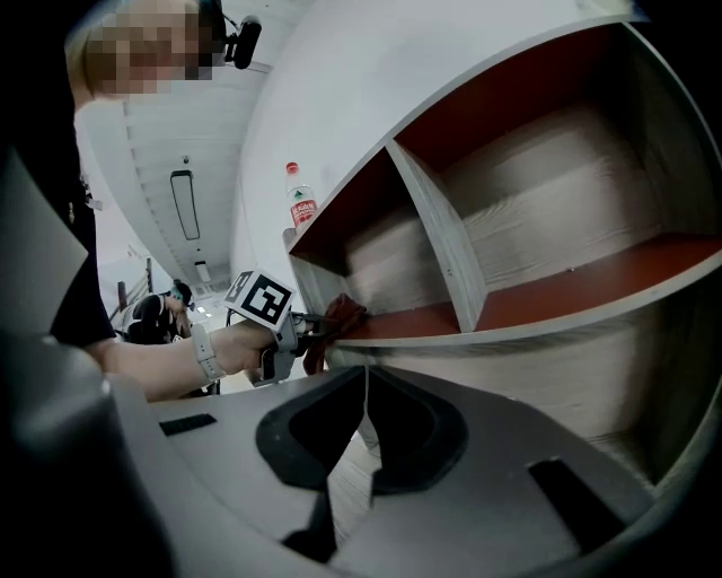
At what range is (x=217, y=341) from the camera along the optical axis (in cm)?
17.8

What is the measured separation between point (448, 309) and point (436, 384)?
0.175m

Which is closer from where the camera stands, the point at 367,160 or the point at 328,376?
the point at 328,376

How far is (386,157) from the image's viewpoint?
0.169 m

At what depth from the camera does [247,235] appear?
1246 mm

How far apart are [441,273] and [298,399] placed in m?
0.272

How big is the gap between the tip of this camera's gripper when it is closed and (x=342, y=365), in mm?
310

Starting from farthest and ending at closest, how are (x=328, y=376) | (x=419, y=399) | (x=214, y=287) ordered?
1. (x=214, y=287)
2. (x=328, y=376)
3. (x=419, y=399)

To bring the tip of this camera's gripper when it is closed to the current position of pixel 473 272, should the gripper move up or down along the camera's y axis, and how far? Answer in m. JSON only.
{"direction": "up", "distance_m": 0.069}

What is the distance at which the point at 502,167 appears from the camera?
0.169 metres

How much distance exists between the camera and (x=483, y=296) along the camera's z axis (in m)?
0.198

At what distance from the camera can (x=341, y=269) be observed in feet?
1.487

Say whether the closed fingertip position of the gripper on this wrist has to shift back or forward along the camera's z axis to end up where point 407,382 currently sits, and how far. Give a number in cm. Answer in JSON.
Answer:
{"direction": "back", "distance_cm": 2.6}

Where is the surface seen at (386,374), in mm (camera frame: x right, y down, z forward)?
(13, 51, 91)

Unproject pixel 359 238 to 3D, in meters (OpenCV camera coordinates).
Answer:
(-0.009, -0.109, 0.389)

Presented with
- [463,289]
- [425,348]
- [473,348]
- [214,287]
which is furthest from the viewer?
[214,287]

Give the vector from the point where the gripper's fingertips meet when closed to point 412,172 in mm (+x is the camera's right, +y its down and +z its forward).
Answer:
(54, -162, 36)

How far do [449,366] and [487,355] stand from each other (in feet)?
0.265

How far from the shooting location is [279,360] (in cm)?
22.9

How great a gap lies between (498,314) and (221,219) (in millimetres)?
3029

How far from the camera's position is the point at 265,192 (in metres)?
0.767

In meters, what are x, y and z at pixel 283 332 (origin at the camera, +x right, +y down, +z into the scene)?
(-0.109, 0.065, 0.218)

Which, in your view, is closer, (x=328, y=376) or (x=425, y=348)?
(x=328, y=376)

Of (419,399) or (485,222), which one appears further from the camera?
(485,222)

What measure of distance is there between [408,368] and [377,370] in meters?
0.323

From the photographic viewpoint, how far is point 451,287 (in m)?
0.142

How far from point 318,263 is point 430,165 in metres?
0.317
